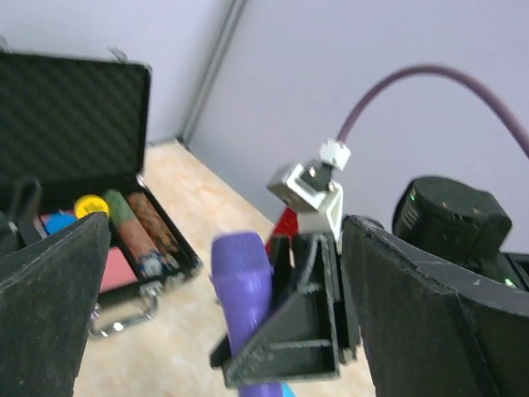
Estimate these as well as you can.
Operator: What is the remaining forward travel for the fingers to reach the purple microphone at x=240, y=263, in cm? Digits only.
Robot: 5.9
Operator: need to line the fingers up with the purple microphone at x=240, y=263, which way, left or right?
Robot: right
